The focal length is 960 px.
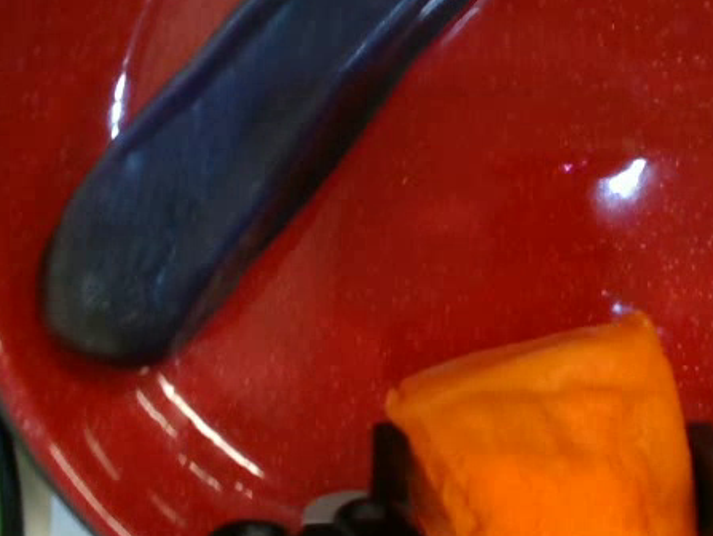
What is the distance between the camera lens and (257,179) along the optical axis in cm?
21.4

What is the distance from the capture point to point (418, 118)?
24.2cm

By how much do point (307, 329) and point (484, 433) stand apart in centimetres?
9.3

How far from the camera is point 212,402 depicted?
25.5 cm

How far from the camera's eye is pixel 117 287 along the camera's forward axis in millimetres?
218

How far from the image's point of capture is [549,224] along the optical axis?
24.0 cm

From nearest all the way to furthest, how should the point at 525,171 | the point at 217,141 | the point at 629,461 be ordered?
the point at 629,461 < the point at 217,141 < the point at 525,171

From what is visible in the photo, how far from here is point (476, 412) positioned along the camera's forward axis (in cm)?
16.8

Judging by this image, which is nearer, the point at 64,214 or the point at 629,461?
the point at 629,461

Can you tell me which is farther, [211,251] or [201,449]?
[201,449]

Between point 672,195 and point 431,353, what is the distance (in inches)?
2.78

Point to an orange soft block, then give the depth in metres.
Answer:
(559, 477), 0.161 metres

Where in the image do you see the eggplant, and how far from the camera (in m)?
(257, 128), 0.213 m

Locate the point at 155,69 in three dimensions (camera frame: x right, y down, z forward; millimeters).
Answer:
(-51, -51, 249)

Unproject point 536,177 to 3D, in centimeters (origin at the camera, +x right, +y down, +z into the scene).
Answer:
(4.5, -2.2, 23.9)

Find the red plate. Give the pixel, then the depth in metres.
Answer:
(575,110), 0.236 metres

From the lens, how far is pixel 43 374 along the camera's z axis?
23.7cm

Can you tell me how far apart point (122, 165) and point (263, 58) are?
0.039 m

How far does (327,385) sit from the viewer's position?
251 millimetres

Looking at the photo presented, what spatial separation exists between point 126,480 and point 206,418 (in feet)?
0.087
